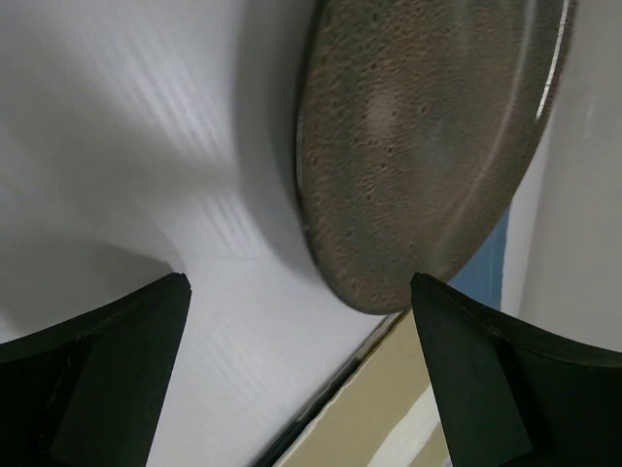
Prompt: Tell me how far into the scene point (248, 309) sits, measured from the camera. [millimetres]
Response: 183 millimetres

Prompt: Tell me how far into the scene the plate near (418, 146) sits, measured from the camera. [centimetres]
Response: 21.2 centimetres

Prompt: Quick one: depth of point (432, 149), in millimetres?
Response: 223 millimetres

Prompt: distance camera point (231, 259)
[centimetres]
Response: 16.4 centimetres

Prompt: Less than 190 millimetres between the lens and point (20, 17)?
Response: yes

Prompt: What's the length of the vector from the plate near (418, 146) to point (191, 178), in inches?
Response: 5.1 inches

